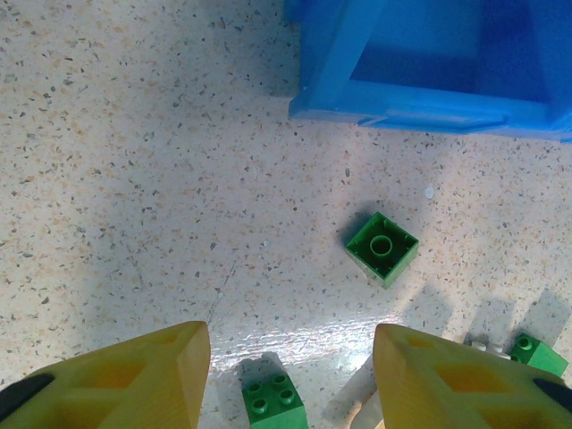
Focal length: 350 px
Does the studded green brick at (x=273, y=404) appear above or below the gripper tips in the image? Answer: The studded green brick at (x=273, y=404) appears below the gripper tips in the image.
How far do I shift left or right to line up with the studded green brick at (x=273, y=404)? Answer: Estimate: 0.9 cm to the left.
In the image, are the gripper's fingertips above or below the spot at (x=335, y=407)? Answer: The gripper's fingertips appear above the spot at (x=335, y=407) in the image.
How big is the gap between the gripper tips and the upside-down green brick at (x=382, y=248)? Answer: Around 13.5 cm to the upside-down green brick at (x=382, y=248).
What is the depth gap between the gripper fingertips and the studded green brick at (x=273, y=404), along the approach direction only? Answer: Something like 6.0 cm.
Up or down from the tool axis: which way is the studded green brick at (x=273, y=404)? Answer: In gripper coordinates, pointing straight at the studded green brick at (x=273, y=404) requires the gripper to move down.
